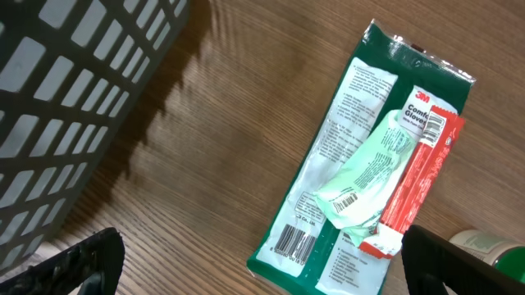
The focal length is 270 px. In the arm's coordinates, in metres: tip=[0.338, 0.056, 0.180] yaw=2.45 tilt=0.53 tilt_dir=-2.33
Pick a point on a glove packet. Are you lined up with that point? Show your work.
Glove packet: at (361, 164)
Spot straight below the gripper: (256, 192)
Offset right in the image ≈ 0.101 m
Offset up in the image ≈ 0.030 m
Image right, in the arm's axes = (cos(yaw), sin(yaw)) = (cos(2.45), sin(2.45)) = (-0.770, 0.638)
Image up, in the arm's axes = (-sin(yaw), cos(yaw)) = (-0.638, -0.770)
Move = offset right · image right + offset up · image up = 0.101 · (-0.770, 0.638) + 0.030 · (-0.638, -0.770) = (-0.097, 0.041) m
Target = tip + move = (0.338, 0.056) + (-0.097, 0.041) = (0.241, 0.097) m
Distance to move = √((-0.097)² + 0.041²) = 0.105 m
Lined up (within 0.02 m)? 0.105 ≥ 0.02, so no
